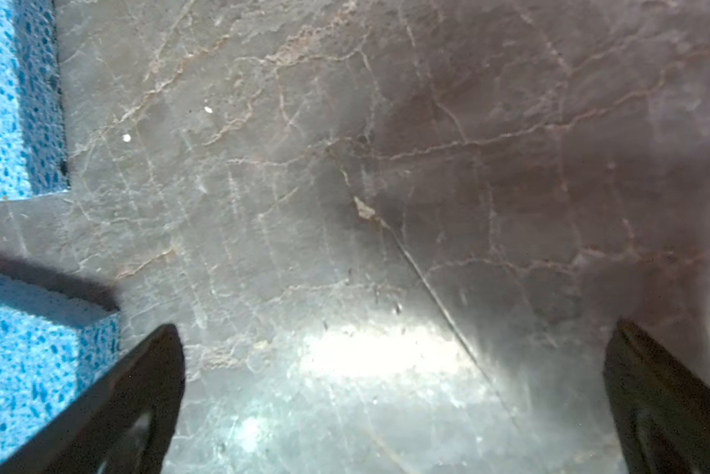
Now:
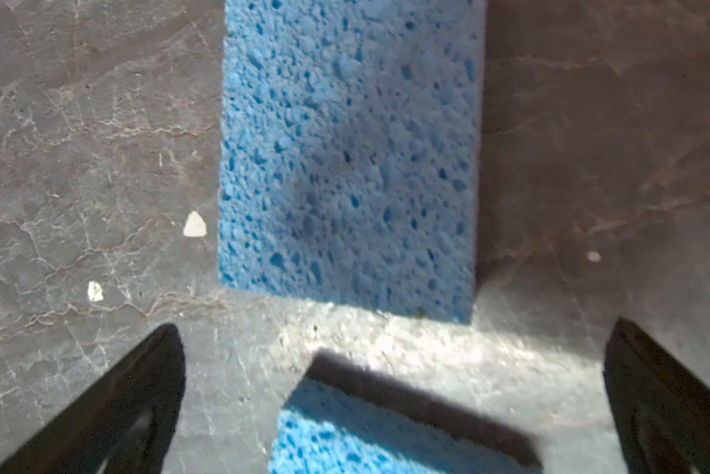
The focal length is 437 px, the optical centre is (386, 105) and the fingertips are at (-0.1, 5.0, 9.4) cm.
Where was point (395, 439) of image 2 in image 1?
[13, 297]
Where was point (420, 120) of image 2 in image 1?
out of view
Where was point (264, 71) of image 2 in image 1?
out of view
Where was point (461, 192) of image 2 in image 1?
[11, 101]
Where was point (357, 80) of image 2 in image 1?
out of view
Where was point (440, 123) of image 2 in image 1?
out of view
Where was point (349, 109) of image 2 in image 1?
out of view
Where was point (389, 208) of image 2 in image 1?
out of view
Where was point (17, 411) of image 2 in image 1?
out of view
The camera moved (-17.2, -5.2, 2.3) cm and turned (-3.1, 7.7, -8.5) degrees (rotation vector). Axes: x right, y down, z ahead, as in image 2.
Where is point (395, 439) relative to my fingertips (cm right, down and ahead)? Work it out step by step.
In image 1: (13, 297)
Lens distortion: small
Corrected for the turn = (13, 297) rotated by (3.1, -7.7, 8.5) degrees = (-120, 226)
Disparity in x = -120 - 395 = -515 px
Pixels from centre = -120 - 386 = -506 px
Depth = (focal length · move right - pixels from centre · move ahead) / disparity = (437 · (-17.2) - (-506) · 2.3) / (-515) = (-7516.4 - (-1163.8)) / (-515) = -6352.6 / (-515) = 12.3 cm
Right of the camera ≈ 0.3 cm
Down from the camera ≈ 8.8 cm
From the fingertips = (right, down, depth) - fingertips = (0.3, 8.8, 12.3) - (-0.1, 5.0, 9.4) = (0.4, 3.8, 2.9) cm
Is that point where the fingertips would close? no
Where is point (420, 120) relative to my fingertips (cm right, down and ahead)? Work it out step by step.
In image 1: out of view, so can't triangulate
Depth ≈ 11.7 cm
Right of the camera = (x - centre x) · depth / focal length = (420 - 386) · 11.7 / 437 = 0.9 cm
Down from the camera = (y - centre y) · depth / focal length = (120 - 105) · 11.7 / 437 = 0.4 cm
From the fingertips = (right, down, depth) - fingertips = (0.9, 0.4, 11.7) - (-0.1, 5.0, 9.4) = (1.0, -4.6, 2.3) cm
Is that point where the fingertips would close? no
